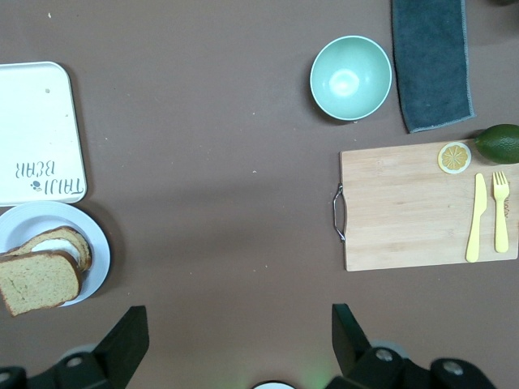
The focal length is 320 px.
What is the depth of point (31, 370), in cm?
70.6
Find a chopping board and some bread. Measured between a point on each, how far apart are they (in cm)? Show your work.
Chopping board: pixel (408, 210), depth ≈ 59.3 cm
Bread: pixel (38, 279), depth ≈ 54.7 cm
Gap across the image ≈ 68.2 cm
Depth gap = 59.3 - 54.7 = 4.6 cm
Distance = sqrt(gap across the image^2 + depth gap^2) = sqrt(68.2^2 + 4.6^2) = 68.4 cm
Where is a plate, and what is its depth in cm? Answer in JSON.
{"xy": [26, 220], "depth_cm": 61.0}
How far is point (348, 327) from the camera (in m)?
0.123
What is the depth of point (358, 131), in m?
0.579
